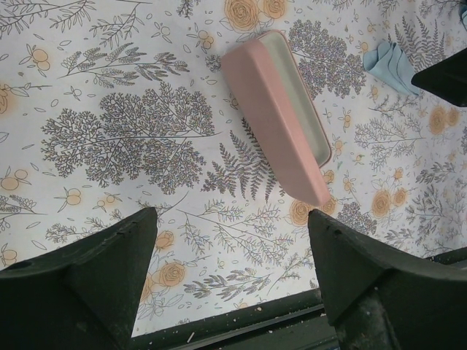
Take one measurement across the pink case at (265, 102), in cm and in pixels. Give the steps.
Actual span ≈ 15.7 cm
Endpoints: (238, 47), (317, 205)
Apparent span = √((317 − 238)² + (205 − 47)²) = 177 px
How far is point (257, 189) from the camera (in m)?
0.33
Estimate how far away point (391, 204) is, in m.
0.43
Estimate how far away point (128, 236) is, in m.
0.11
